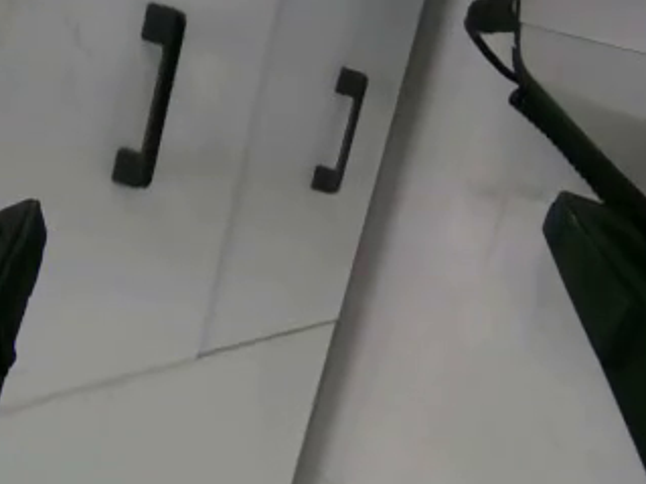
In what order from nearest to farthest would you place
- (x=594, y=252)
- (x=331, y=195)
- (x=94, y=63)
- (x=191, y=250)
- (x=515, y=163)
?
(x=594, y=252), (x=94, y=63), (x=191, y=250), (x=331, y=195), (x=515, y=163)

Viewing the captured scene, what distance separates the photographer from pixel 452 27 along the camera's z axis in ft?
2.312

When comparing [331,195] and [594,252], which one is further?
[331,195]

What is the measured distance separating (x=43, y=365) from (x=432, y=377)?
45.2 centimetres

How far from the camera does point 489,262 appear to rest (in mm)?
687

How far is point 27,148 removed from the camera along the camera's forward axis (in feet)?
1.042

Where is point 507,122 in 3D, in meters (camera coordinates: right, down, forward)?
(0.181, -0.117, 0.684)

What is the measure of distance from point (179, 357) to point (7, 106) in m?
0.213

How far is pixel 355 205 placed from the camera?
22.77 inches

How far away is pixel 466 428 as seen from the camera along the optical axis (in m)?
0.697

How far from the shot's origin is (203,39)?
1.277 ft

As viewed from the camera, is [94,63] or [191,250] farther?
[191,250]

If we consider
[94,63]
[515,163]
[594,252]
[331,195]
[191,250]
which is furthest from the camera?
[515,163]

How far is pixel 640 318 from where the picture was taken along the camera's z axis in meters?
0.106

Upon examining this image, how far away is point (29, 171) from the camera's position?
0.322m

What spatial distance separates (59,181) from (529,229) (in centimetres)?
47.4

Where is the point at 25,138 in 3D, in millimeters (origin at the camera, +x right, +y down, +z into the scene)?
(-146, -51, 315)

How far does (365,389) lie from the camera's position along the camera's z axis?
2.467ft

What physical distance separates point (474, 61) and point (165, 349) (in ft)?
1.467

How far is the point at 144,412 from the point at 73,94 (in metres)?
0.219

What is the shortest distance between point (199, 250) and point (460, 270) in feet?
1.131

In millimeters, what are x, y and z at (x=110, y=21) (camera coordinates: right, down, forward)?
(-109, -114, 337)
